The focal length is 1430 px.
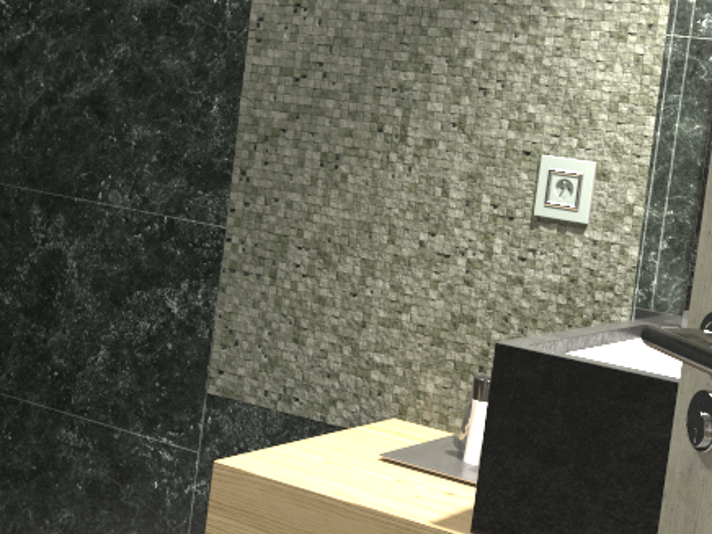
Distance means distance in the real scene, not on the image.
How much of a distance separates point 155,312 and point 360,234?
24.8 inches

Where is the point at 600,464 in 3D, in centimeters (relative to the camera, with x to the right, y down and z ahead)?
(39, 31, 227)

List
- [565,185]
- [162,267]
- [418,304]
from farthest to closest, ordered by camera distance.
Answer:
[162,267] > [418,304] > [565,185]

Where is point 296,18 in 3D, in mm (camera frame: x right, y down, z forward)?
(-138, -579, 3308)

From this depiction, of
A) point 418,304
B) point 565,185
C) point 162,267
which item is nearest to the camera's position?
point 565,185

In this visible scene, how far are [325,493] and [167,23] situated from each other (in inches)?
57.6

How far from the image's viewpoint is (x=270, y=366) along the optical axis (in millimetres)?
3377

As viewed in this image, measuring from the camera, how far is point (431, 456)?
2.88m

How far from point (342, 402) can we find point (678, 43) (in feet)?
3.65

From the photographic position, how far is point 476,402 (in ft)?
9.33

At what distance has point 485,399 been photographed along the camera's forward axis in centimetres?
284

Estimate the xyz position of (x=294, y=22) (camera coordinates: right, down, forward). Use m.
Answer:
(-0.14, -0.57, 3.31)

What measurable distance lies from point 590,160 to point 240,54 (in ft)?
3.09

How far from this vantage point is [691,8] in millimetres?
2797

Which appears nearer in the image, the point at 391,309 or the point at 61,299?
the point at 391,309

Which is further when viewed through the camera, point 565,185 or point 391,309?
point 391,309

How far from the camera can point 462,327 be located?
309 cm

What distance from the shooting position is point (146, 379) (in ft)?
11.8

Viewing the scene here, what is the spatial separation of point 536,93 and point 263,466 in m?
0.97

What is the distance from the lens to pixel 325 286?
3284 mm

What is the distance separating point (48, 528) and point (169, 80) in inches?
47.5

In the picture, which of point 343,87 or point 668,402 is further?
point 343,87

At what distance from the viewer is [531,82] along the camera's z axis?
2989mm
